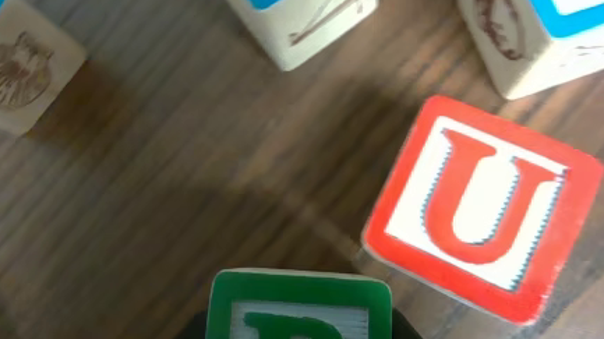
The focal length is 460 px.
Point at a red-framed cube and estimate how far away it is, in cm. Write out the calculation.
Pixel: (480, 212)
Endpoints: (395, 167), (571, 248)
Span in the image = sqrt((571 - 395)^2 + (248 - 167)^2) = 194 px
Actual span ≈ 3.0 cm
Depth = focal length * actual span / span in the image = 460 * 3.0 / 194 = 7.1 cm
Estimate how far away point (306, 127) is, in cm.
11.3
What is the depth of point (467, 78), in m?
0.109
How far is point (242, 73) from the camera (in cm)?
11.9
